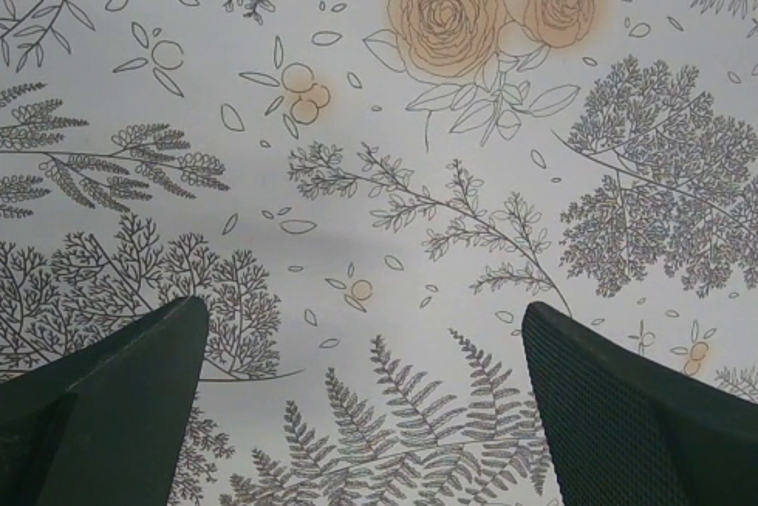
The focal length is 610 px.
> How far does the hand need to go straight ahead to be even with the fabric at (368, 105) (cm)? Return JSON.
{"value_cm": 7.0}
